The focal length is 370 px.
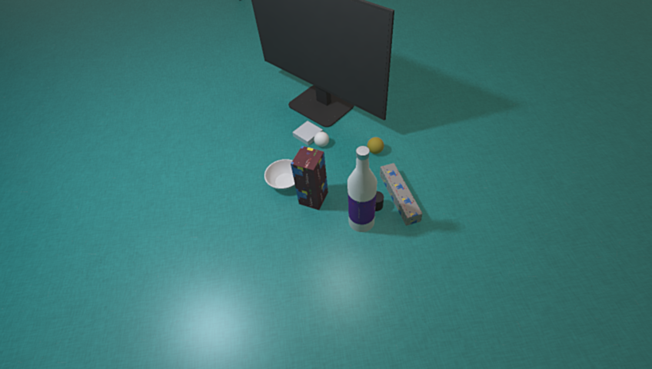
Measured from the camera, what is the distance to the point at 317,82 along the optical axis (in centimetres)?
134.9

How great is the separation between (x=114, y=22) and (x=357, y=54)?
158.5 cm

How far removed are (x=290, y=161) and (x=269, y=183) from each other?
10.2cm

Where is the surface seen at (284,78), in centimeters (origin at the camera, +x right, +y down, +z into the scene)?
(-17.5, -45.0, 156.5)

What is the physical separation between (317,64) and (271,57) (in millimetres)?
268

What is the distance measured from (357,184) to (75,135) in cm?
117.7

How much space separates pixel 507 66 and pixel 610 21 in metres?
0.621

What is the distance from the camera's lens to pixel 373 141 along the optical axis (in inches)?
48.02

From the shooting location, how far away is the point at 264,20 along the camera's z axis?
52.52 inches

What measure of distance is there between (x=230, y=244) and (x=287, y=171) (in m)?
0.307

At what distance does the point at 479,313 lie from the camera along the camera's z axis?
0.903 m

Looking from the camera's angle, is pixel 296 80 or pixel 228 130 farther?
pixel 296 80

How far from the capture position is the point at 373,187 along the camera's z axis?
3.041ft

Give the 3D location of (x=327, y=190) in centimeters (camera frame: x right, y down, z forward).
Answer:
(0.6, 1.8, 115.7)

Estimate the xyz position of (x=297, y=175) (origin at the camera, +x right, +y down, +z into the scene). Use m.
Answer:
(-0.079, -0.025, 1.028)

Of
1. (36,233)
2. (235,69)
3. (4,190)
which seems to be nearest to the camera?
(36,233)

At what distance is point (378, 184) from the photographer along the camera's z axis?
1176 mm

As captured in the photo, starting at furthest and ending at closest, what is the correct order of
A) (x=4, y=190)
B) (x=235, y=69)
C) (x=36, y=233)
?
(x=235, y=69) → (x=4, y=190) → (x=36, y=233)

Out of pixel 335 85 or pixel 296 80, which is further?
pixel 296 80

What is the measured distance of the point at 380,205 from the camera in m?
1.092

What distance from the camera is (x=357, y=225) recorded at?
104.6 cm

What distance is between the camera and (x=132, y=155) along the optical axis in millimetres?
1332
